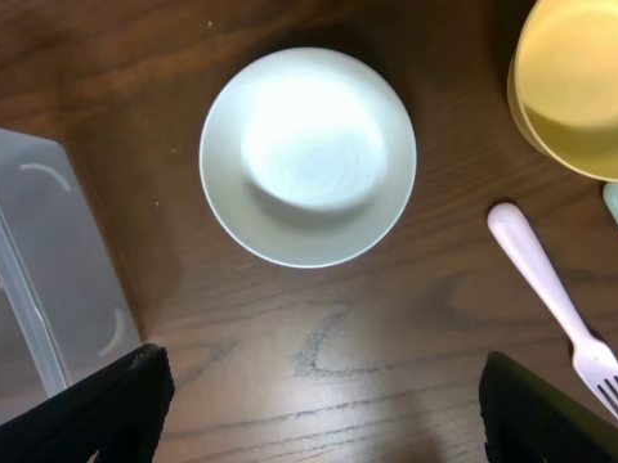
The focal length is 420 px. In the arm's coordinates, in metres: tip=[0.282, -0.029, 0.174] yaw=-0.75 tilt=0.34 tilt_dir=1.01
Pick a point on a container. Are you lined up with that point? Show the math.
Container: at (21, 315)
Where the gripper would land: (337, 269)
Gap right in the image ~ -0.152 m
Gap up in the image ~ -0.017 m
Image right, in the arm's axes = (cos(yaw), sin(yaw)) = (cos(-0.75), sin(-0.75)) = (0.732, -0.682)
Image up, in the arm's axes = (-sin(yaw), cos(yaw)) = (0.682, 0.732)
Move = gap right * image right + gap up * image up = -0.152 * (0.732, -0.682) + (-0.017) * (0.682, 0.732) = (-0.123, 0.091) m
New position = tip + move = (0.282, -0.029) + (-0.123, 0.091) = (0.159, 0.062) m
Distance to move = sqrt((-0.123)**2 + 0.091**2) = 0.153 m
Lined up (within 0.02 m)? 0.153 >= 0.02, so no
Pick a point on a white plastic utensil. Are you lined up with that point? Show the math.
White plastic utensil: at (596, 364)
Where the gripper would land: (337, 269)
Gap right in the image ~ 0.170 m
Gap up in the image ~ -0.070 m
Image right, in the arm's axes = (cos(yaw), sin(yaw)) = (cos(-0.75), sin(-0.75)) = (0.732, -0.682)
Image up, in the arm's axes = (-sin(yaw), cos(yaw)) = (0.682, 0.732)
Move = gap right * image right + gap up * image up = 0.170 * (0.732, -0.682) + (-0.070) * (0.682, 0.732) = (0.077, -0.167) m
New position = tip + move = (0.282, -0.029) + (0.077, -0.167) = (0.359, -0.196) m
Distance to move = sqrt(0.077**2 + (-0.167)**2) = 0.184 m
Lined up (within 0.02 m)? 0.184 >= 0.02, so no
